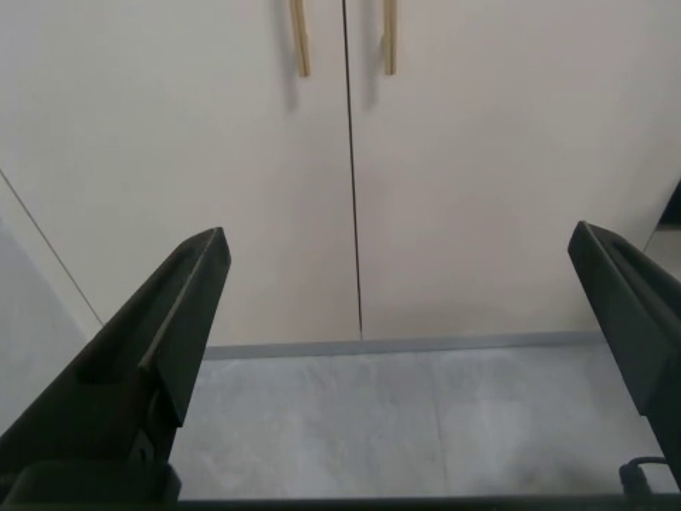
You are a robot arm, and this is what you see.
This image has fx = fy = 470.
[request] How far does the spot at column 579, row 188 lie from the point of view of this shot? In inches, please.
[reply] 21.5
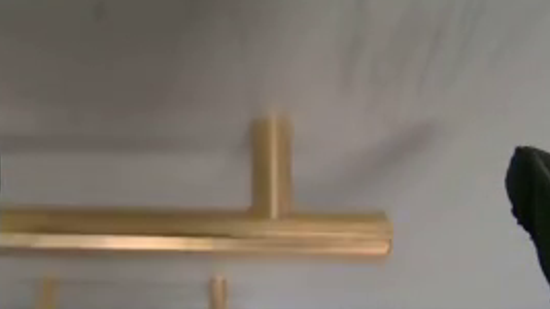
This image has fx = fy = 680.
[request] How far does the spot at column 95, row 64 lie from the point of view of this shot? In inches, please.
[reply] 5.8
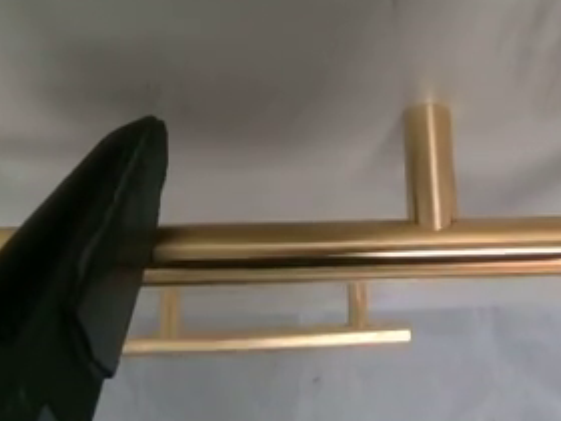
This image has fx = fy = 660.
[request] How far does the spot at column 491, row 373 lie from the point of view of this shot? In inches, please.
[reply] 19.6
